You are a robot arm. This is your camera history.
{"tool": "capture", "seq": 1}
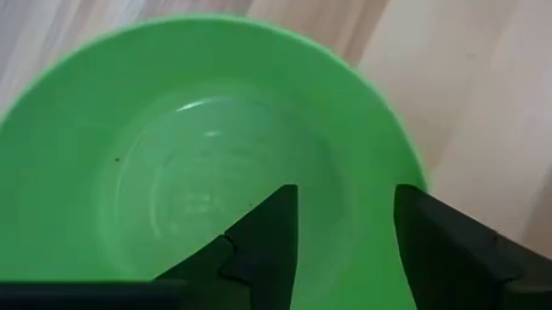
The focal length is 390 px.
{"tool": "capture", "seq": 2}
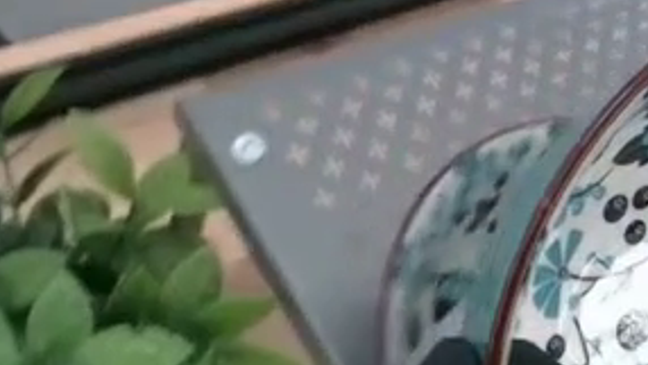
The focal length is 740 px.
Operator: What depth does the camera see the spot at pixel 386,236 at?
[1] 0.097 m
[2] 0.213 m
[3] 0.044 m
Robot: 2
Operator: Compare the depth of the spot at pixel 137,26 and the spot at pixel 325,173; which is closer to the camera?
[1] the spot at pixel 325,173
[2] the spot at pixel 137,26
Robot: 1
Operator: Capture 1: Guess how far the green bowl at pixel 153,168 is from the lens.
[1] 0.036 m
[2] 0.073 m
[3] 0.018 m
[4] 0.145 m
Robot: 4
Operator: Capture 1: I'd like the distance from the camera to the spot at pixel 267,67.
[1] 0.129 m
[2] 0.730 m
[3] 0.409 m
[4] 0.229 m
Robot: 1
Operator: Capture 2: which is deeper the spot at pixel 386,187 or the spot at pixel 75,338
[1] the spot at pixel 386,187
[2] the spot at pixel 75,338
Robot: 1
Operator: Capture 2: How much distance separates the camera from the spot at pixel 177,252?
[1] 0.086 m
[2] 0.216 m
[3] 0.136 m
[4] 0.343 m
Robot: 2
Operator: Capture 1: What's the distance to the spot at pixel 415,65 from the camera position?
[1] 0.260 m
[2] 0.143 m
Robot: 2
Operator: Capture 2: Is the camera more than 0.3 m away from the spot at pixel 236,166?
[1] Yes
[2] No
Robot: 2
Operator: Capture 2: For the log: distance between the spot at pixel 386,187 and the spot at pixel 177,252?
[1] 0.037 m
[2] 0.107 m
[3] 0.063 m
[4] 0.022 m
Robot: 3
